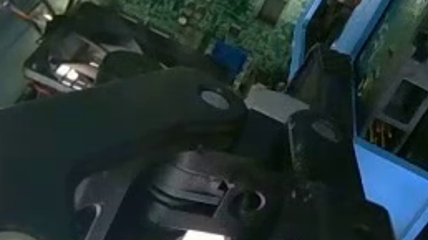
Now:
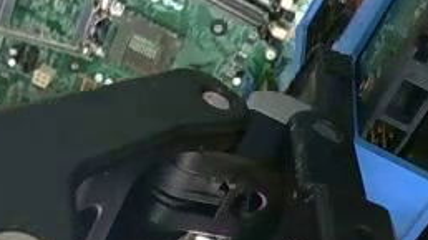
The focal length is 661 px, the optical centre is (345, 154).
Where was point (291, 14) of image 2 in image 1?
out of view
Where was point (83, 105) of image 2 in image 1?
on the gripper
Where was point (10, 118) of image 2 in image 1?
on the gripper
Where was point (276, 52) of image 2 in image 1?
out of view
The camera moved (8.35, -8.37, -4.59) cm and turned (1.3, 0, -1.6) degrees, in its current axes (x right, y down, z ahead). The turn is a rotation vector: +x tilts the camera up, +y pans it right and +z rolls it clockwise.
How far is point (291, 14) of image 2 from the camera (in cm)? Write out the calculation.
In image 1: out of view, so can't triangulate
Estimated depth: about 41.8 cm
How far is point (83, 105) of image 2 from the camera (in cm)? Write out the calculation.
In image 1: it moves with the camera, so can't triangulate
Estimated depth: about 9.1 cm
